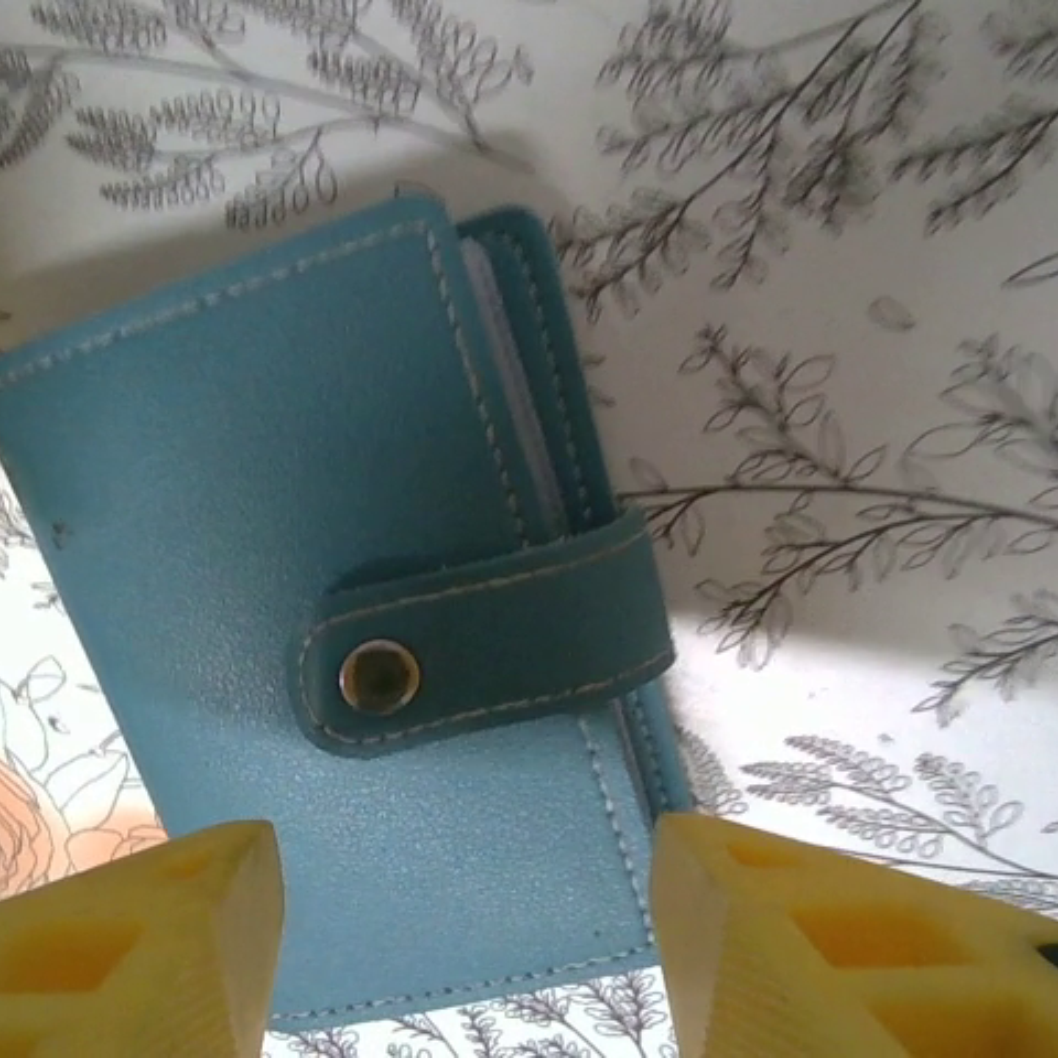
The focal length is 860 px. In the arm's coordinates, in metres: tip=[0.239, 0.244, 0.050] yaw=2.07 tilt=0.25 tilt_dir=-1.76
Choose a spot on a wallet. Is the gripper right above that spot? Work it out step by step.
Wallet: at (358, 583)
Where the gripper would land: (493, 762)
Gap right in the picture ≈ -0.017 m
Gap up in the picture ≈ 0.024 m
Picture right, in the arm's axes = (cos(yaw), sin(yaw)) = (cos(2.07), sin(2.07)) = (-0.479, 0.878)
Picture up, in the arm's axes = (-sin(yaw), cos(yaw)) = (-0.878, -0.479)
Move = gap right × picture right + gap up × picture up = -0.017 × (-0.479, 0.878) + 0.024 × (-0.878, -0.479) = (-0.013, -0.026) m
Goal = tip + move = (0.239, 0.244) + (-0.013, -0.026) = (0.226, 0.218) m
Distance to move = √((-0.013)² + (-0.026)²) = 0.029 m
Lined up (within 0.02 m)? 0.029 ≥ 0.02, so no
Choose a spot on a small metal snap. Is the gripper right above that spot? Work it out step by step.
Small metal snap: at (378, 677)
Where the gripper would land: (493, 762)
Gap right in the picture ≈ -0.013 m
Gap up in the picture ≈ 0.014 m
Picture right, in the arm's axes = (cos(yaw), sin(yaw)) = (cos(2.07), sin(2.07)) = (-0.479, 0.878)
Picture up, in the arm's axes = (-sin(yaw), cos(yaw)) = (-0.878, -0.479)
Move = gap right × picture right + gap up × picture up = -0.013 × (-0.479, 0.878) + 0.014 × (-0.878, -0.479) = (-0.006, -0.018) m
Goal = tip + move = (0.239, 0.244) + (-0.006, -0.018) = (0.233, 0.226) m
Distance to move = √((-0.006)² + (-0.018)²) = 0.019 m
Lined up (within 0.02 m)? 0.019 < 0.02, so yes
